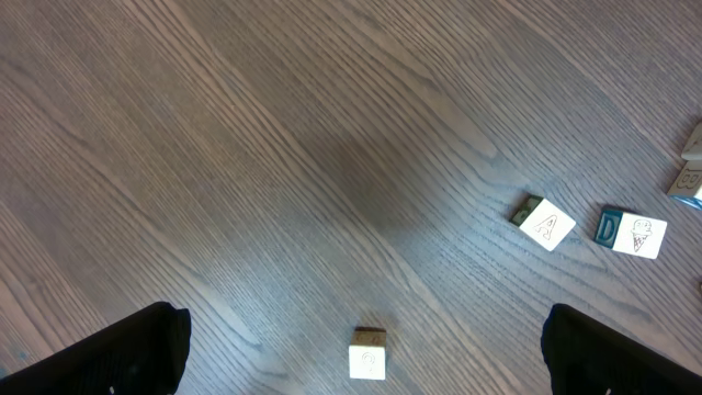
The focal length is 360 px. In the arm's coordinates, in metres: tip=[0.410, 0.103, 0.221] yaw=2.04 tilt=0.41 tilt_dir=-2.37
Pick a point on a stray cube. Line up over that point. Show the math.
Stray cube: pixel (366, 349)
Where the gripper would land: (383, 220)
Gap right in the picture ≈ -0.011 m
Gap up in the picture ≈ -0.108 m
Picture right, in the arm's axes = (cos(yaw), sin(yaw)) = (cos(2.04), sin(2.04)) = (-0.452, 0.892)
Picture up, in the arm's axes = (-sin(yaw), cos(yaw)) = (-0.892, -0.452)
Move = gap right × picture right + gap up × picture up = -0.011 × (-0.452, 0.892) + (-0.108) × (-0.892, -0.452) = (0.101, 0.039) m
Goal = tip + move = (0.410, 0.103) + (0.101, 0.039) = (0.511, 0.142) m
Length of the move = √(0.101² + 0.039²) = 0.108 m
Lined up before moving (within 0.02 m)? 0.108 ≥ 0.02, so no
